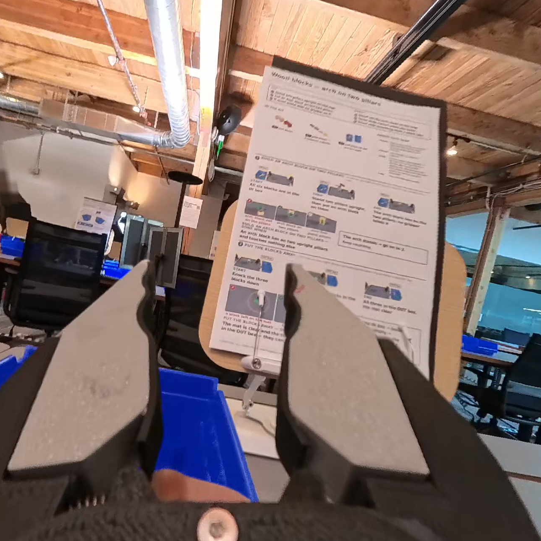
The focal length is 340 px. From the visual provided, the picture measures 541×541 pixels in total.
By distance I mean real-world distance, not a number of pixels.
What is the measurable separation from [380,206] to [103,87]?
560.7 centimetres

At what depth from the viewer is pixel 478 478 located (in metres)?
0.06

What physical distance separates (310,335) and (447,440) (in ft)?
0.12

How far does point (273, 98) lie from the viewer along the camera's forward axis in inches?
21.01

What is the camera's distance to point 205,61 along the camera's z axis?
3.03 meters

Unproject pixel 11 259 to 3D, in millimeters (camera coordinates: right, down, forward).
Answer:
(-1674, -68, 1965)

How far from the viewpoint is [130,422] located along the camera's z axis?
6.4cm

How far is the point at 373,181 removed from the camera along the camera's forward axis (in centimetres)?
52.6

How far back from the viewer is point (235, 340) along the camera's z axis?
1.358ft

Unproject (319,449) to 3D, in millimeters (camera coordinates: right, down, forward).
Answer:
(9, 35, 66)

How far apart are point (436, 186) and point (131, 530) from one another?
0.58 metres

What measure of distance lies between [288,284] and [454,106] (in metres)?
5.32

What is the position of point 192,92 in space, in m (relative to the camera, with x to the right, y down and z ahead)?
(-1.085, -2.321, 4.568)

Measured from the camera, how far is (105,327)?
88 millimetres

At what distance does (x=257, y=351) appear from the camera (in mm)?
415

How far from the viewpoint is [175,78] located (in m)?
3.37
